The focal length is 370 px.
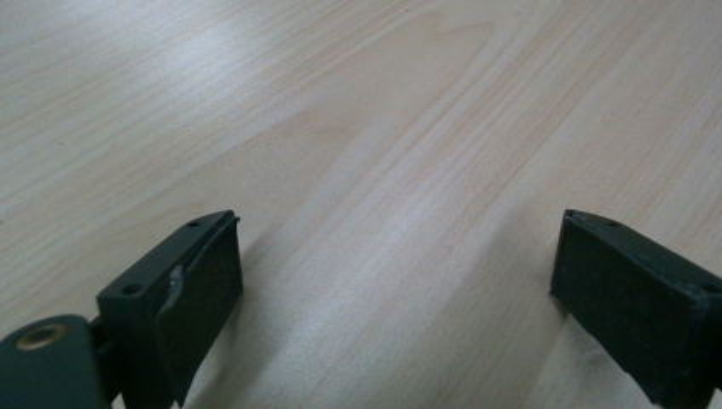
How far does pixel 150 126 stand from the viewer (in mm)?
130

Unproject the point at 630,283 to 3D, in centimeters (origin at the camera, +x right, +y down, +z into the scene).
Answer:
(4.7, 1.4, 6.4)

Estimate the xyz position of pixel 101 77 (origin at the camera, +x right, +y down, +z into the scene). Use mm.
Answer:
(-100, -49, 141)

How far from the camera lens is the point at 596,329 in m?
0.074

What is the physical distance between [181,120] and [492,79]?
116mm

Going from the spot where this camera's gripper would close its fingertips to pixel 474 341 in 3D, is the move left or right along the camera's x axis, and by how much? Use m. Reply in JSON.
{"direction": "right", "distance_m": 0.021}

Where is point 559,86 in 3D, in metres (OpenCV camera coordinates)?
(0.075, -0.045, 0.139)

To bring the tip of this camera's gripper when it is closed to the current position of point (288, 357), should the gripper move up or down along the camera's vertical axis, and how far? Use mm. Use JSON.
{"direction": "down", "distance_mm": 33}

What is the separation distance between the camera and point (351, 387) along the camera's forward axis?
0.307 ft

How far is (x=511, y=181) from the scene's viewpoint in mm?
120

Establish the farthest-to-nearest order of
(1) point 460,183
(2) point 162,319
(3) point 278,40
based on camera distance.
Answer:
(3) point 278,40 > (1) point 460,183 > (2) point 162,319

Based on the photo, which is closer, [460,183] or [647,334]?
[647,334]

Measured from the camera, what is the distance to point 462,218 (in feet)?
0.376

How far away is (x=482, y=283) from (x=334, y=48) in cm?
10.5

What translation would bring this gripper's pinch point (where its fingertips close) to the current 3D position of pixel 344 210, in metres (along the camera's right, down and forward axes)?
(-0.015, -0.006, 0.002)

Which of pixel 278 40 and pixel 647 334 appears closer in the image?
pixel 647 334

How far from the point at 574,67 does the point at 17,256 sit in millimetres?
200

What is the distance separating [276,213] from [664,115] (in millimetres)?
141

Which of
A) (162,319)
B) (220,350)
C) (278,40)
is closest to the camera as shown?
(162,319)

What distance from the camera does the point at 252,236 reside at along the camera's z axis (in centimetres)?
11.2

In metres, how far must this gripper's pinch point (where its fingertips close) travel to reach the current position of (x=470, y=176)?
0.032

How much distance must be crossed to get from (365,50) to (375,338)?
0.358ft

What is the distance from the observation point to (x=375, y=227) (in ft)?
0.372

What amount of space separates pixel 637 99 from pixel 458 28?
0.073 m

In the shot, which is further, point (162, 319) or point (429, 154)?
point (429, 154)

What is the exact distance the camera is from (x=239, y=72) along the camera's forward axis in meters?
0.142

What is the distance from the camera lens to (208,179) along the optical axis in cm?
12.1
